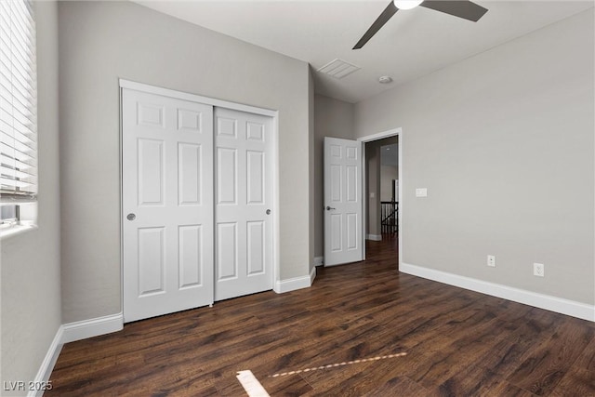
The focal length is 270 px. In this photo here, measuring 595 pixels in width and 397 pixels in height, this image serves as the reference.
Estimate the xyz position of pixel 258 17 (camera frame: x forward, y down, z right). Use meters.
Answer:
(2.49, -1.67, -0.36)

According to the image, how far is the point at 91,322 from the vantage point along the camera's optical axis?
2.09m

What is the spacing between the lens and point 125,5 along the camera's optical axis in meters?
2.24

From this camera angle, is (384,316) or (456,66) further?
(456,66)

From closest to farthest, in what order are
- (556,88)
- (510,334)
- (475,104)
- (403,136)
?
(510,334) → (556,88) → (475,104) → (403,136)

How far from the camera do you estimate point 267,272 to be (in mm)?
3080

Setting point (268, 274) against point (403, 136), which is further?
point (403, 136)

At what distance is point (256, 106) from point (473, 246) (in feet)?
9.76

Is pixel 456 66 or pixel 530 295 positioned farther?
pixel 456 66

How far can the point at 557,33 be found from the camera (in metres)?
2.56

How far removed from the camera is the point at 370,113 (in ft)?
14.7

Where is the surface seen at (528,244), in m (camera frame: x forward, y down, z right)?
(2.73, 0.46, 2.34)

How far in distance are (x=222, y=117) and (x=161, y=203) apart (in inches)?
41.4

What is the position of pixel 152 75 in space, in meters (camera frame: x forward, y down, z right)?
(2.36, -1.07, -1.27)

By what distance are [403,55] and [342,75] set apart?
80 centimetres

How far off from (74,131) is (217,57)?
143cm

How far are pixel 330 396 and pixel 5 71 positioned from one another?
2.13 metres

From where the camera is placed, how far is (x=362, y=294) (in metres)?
3.00

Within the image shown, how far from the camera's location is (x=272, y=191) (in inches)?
123

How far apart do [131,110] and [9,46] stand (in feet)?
3.75

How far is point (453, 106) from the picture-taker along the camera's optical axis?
3.36 m

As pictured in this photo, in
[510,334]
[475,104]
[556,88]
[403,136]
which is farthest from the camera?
[403,136]

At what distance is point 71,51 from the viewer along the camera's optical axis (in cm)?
204
